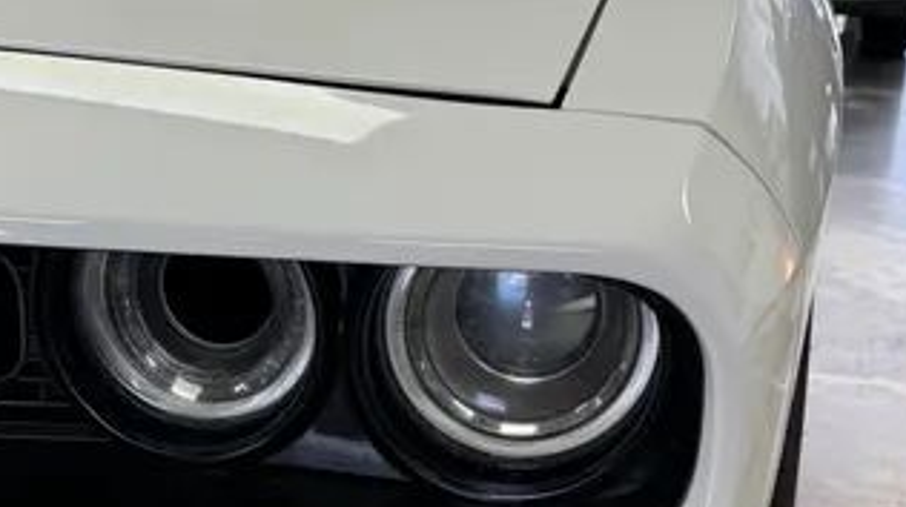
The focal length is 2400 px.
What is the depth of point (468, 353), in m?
1.472
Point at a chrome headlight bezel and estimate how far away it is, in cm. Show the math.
Pixel: (497, 451)
Edge pixels: (356, 382), (655, 416)
Size in pixels = √((655 - 356)² + (416 - 382)²) = 301 px
Actual size ≈ 18.2 cm
Depth = focal length · actual size / size in pixels = 2400 · 18.2 / 301 = 145.1 cm
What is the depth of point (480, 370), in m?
1.470
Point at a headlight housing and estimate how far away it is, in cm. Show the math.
Pixel: (508, 376)
Edge pixels: (365, 368), (657, 385)
Size in pixels = √((657 - 365)² + (385 - 368)²) = 292 px
Actual size ≈ 17.8 cm
Depth = focal length · actual size / size in pixels = 2400 · 17.8 / 292 = 146.3 cm
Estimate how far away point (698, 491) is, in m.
1.395
